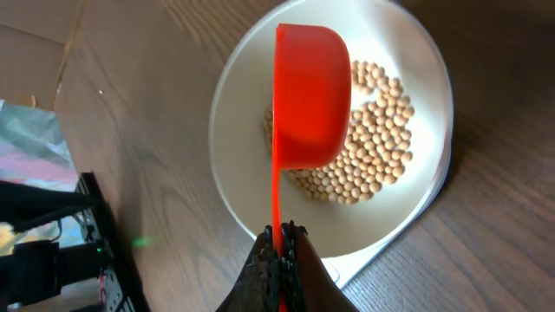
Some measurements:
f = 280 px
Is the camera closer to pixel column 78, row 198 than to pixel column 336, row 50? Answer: nope
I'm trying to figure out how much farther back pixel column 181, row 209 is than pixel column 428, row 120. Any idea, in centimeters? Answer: 23.5 cm
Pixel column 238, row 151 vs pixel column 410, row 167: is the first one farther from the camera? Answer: yep
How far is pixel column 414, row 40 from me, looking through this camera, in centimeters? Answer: 14.4 cm
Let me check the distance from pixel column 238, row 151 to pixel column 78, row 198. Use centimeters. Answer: 15.8 cm
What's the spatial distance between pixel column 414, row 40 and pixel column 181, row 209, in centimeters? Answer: 37.2 cm
